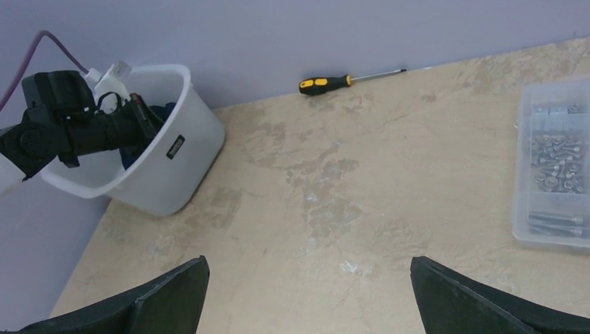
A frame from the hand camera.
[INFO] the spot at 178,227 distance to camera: 658 mm
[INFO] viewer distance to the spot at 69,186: 633 mm
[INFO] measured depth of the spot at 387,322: 390 mm
